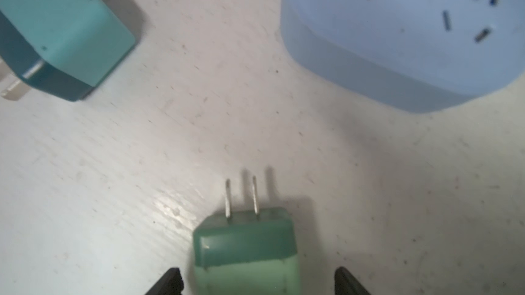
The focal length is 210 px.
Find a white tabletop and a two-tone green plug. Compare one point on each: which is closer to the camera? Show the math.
White tabletop: pixel (92, 170), depth ≈ 10.5 cm
Two-tone green plug: pixel (246, 275), depth ≈ 8.1 cm
Compare the depths: 8.1 < 10.5
Answer: two-tone green plug
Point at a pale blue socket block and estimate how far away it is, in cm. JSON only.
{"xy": [425, 37], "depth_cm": 7.5}
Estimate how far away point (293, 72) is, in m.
0.105
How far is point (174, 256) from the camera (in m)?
0.104
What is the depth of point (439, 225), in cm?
10.2
